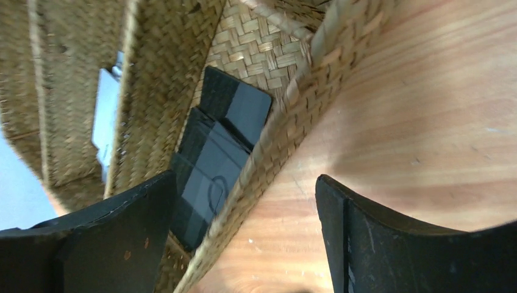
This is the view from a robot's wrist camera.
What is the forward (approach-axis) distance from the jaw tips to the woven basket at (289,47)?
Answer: 0.052 m
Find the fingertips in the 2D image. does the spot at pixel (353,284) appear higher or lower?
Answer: Lower
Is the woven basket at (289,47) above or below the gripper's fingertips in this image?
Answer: Above
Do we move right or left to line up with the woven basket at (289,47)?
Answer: Right
